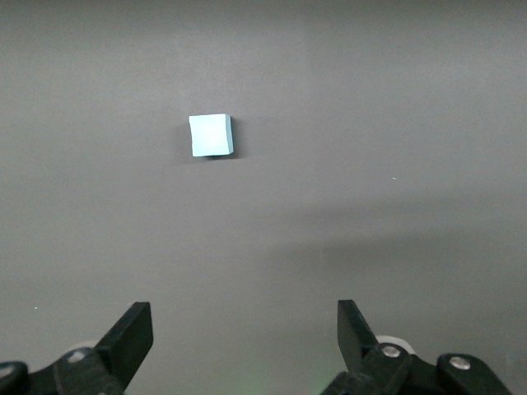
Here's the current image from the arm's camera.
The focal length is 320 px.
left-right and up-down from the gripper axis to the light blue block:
7.7 centimetres left, 14.1 centimetres up.
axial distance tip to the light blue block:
35.4 centimetres.
